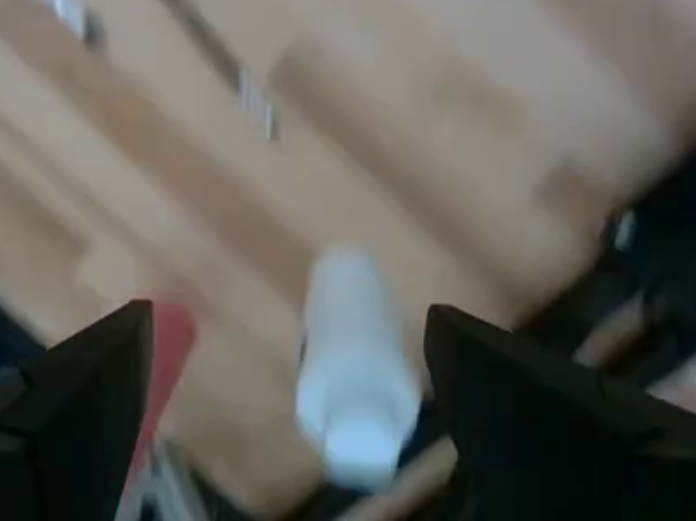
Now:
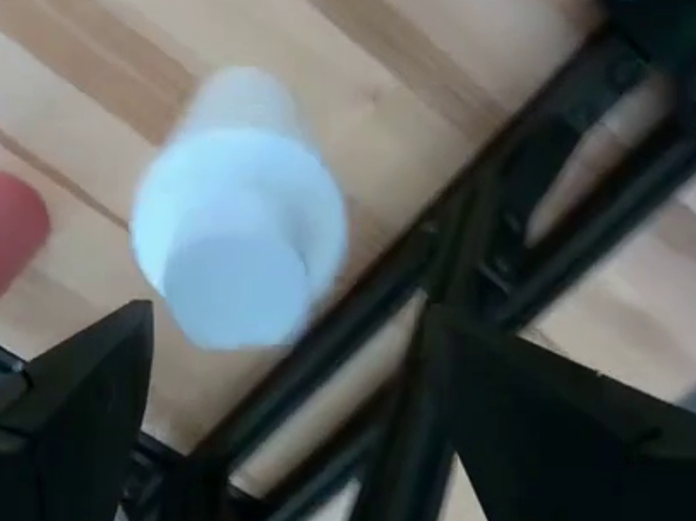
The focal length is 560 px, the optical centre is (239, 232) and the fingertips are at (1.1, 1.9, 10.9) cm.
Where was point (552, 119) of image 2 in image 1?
[573, 314]
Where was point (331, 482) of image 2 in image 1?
out of view
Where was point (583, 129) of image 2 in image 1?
[596, 320]
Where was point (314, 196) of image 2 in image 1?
[398, 393]
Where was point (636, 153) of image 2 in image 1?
[644, 336]
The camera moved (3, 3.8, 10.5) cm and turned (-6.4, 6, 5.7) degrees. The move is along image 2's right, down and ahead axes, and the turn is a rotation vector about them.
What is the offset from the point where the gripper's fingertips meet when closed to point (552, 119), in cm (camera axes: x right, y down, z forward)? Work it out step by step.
Same point in image 1: (573, 314)
Lens distortion: small
Without the rotation = (573, 314) rotated by (6.4, -6, -5.7) degrees = (499, 220)
Parallax in y = 220 - 119 = 101 px
Pixels from centre = 220 - 232 = -12 px
Depth = (focal length * move down - pixels from centre * move ahead) / parallax = (560 * 3.8 - (-12) * 10.5) / 101 = (2128 - (-126)) / 101 = 2254 / 101 = 22.3 cm
Right of the camera ≈ 12.6 cm
Down from the camera ≈ -4.6 cm
From the fingertips = (right, down, depth) - fingertips = (12.6, -4.6, 22.3) - (1.1, 1.9, 10.9) = (11.5, -6.5, 11.4) cm
Would closing now pinch that exact spot? no
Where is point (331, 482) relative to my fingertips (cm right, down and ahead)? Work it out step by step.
Same point in image 1: out of view, so can't triangulate
Depth ≈ 30.2 cm
Right of the camera = (x - centre x) * depth / focal length = (331 - 239) * 30.2 / 560 = 5.0 cm
Down from the camera = (y - centre y) * depth / focal length = (482 - 232) * 30.2 / 560 = 13.5 cm
From the fingertips = (right, down, depth) - fingertips = (5.0, 13.5, 30.2) - (1.1, 1.9, 10.9) = (3.9, 11.6, 19.3) cm
Would closing now pinch that exact spot? no
